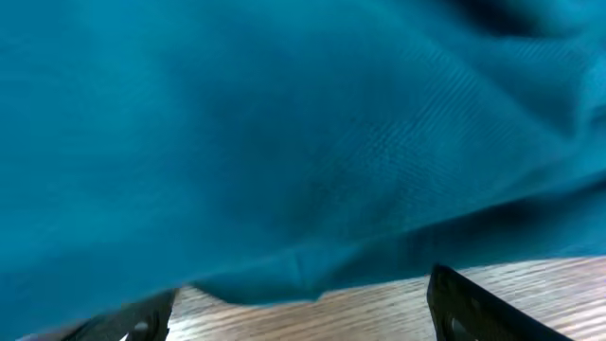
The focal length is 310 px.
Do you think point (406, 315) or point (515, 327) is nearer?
point (515, 327)

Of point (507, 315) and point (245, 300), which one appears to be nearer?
point (507, 315)

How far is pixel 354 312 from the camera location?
0.124 meters

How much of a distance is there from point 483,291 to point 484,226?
6.6cm

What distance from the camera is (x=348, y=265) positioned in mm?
121

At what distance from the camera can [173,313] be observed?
0.105m

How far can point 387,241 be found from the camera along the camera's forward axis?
0.123 metres

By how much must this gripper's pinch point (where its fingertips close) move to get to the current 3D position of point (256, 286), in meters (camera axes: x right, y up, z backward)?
(-0.016, -0.009, -0.017)

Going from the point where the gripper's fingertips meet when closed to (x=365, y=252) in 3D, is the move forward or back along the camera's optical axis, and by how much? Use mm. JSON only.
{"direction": "forward", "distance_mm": 27}

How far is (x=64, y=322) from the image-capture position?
8.4 centimetres

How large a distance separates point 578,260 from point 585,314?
33 mm

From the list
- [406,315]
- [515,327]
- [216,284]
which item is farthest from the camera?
[406,315]

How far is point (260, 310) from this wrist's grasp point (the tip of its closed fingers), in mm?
29

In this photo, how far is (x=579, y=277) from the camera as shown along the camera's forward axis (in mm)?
155

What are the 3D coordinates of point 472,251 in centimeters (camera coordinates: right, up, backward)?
(7.2, -3.4, -13.1)

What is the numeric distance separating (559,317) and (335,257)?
13.1 centimetres

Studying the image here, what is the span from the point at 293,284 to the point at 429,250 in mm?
58

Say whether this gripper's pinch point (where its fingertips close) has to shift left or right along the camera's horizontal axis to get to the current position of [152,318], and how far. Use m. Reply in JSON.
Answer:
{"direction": "left", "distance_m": 0.040}

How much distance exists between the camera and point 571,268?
15.3 cm

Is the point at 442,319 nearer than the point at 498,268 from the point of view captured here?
Yes

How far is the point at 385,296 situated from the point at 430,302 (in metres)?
0.033

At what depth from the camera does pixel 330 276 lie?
0.120m

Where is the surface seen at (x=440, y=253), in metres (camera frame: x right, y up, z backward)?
(0.058, -0.035, -0.129)

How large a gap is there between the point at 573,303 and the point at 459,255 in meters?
0.084

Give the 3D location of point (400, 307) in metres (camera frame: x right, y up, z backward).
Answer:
(0.041, -0.057, -0.129)

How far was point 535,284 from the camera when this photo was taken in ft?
0.487

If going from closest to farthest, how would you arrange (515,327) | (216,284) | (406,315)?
(515,327)
(216,284)
(406,315)
